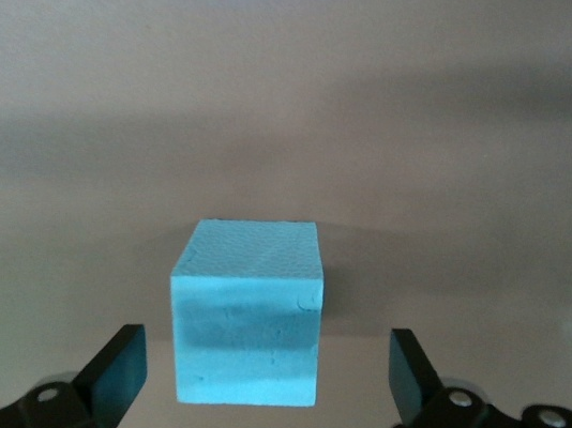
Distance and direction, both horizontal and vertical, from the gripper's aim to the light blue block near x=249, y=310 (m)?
0.007 meters to the left; 0.017 meters up.
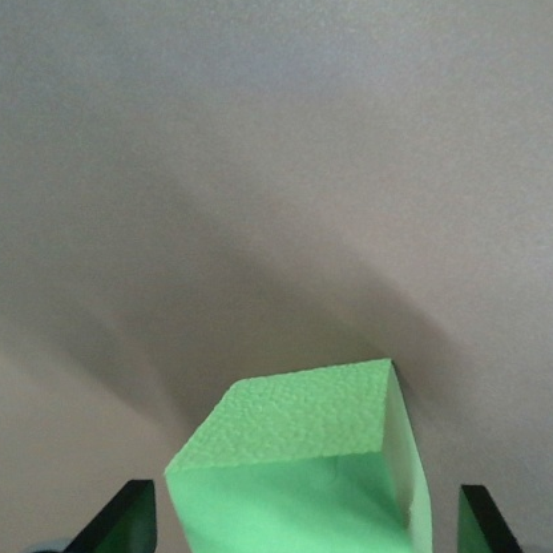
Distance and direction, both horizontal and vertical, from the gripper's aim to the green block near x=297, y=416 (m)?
0.002 meters to the left; 0.034 meters up.
